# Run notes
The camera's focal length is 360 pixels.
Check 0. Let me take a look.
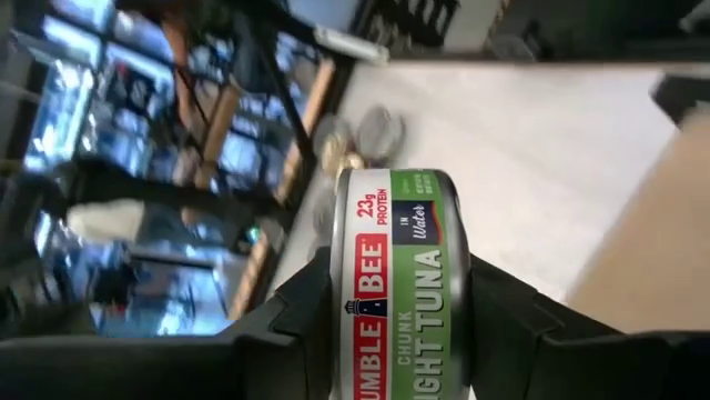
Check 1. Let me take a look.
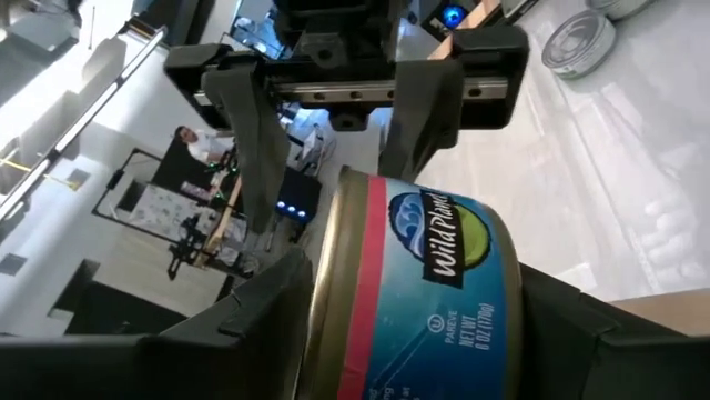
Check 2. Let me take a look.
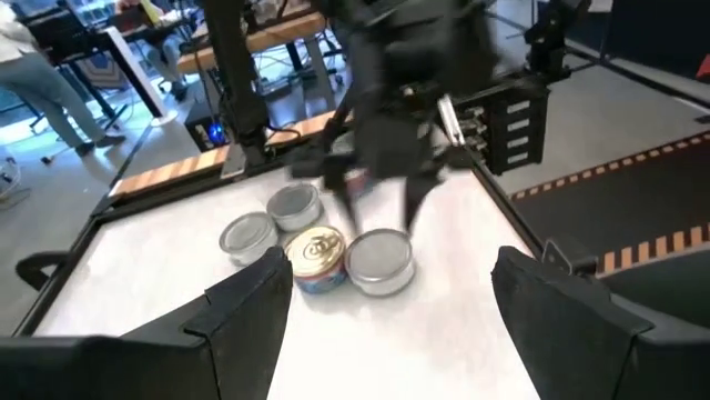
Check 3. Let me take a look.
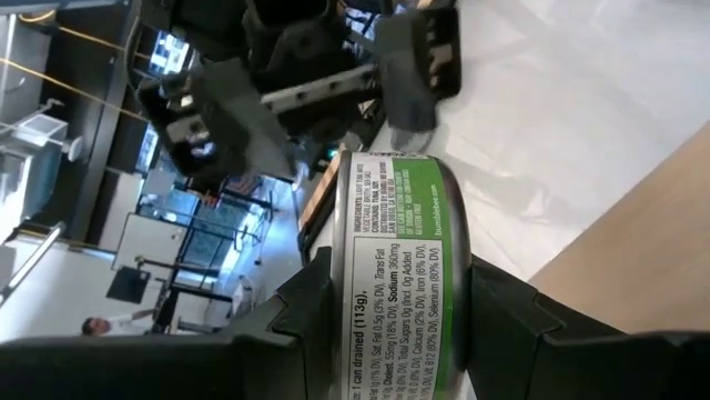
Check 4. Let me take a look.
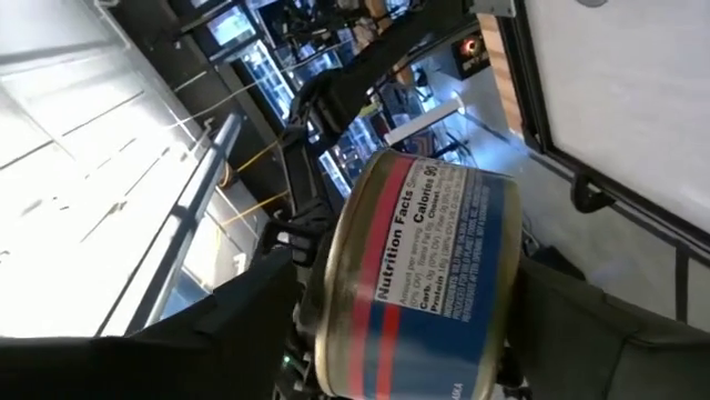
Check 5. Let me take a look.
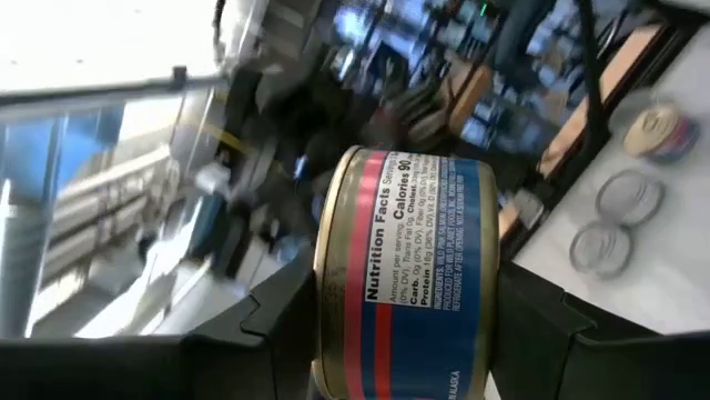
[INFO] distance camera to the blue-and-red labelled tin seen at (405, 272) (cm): 8.5
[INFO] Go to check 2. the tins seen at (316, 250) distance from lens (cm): 47.0
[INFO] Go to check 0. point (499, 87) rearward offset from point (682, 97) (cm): 28.2
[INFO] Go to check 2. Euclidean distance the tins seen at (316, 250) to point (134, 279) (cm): 34.3
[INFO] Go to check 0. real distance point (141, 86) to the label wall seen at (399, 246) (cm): 345.0
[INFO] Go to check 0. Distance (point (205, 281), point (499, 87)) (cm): 408.9
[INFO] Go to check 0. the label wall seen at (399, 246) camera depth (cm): 8.4
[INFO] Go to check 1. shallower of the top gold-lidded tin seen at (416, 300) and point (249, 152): top gold-lidded tin seen at (416, 300)
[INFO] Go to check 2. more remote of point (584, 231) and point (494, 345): point (584, 231)
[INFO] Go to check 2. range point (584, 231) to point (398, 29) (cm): 150.8
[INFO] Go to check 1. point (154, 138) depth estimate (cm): 373.4
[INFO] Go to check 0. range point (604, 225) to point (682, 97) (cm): 17.9
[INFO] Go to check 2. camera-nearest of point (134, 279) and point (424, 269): point (424, 269)
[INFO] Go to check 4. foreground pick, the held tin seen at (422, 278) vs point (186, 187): held tin seen at (422, 278)
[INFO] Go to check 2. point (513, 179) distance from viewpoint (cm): 182.0
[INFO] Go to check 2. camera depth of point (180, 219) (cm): 69.0
